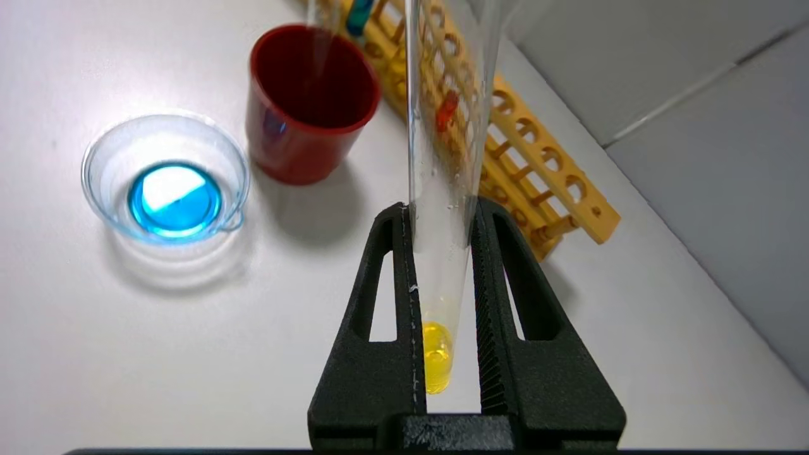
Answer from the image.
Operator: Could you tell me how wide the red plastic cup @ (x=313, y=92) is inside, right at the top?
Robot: Roughly 73 mm
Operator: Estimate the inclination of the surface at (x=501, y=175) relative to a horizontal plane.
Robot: Roughly 2 deg
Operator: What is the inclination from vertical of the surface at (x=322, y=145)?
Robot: Roughly 7 deg
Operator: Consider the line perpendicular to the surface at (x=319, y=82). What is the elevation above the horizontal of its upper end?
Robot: Roughly 9 deg
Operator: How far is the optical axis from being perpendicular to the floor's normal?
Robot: Roughly 58 deg
